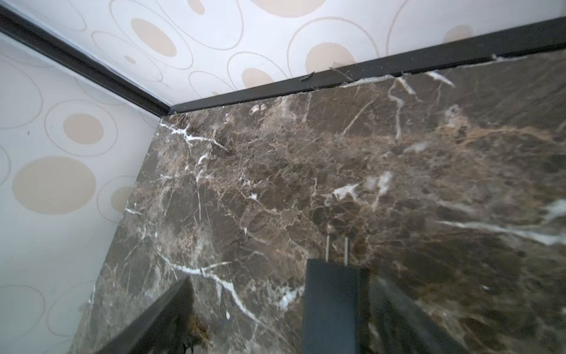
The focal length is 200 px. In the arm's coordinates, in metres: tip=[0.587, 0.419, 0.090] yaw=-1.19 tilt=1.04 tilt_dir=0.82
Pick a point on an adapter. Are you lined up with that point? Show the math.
Adapter: pixel (331, 306)
Spot straight below the gripper: (316, 284)
Error right in the picture ≈ 0.008 m
Error up in the picture ≈ -0.010 m
Picture right, in the arm's axes = (cos(yaw), sin(yaw)) = (cos(-1.19), sin(-1.19)) = (0.372, -0.928)
Picture up, in the arm's axes = (-sin(yaw), cos(yaw)) = (0.928, 0.372)
Move = error right × picture right + error up × picture up = 0.008 × (0.372, -0.928) + (-0.010) × (0.928, 0.372) = (-0.006, -0.011) m
Goal = tip + move = (0.587, 0.419) + (-0.006, -0.011) = (0.581, 0.408) m
Distance to move = √((-0.006)² + (-0.011)²) = 0.013 m
Lined up (within 0.02 m)? 0.013 < 0.02, so yes
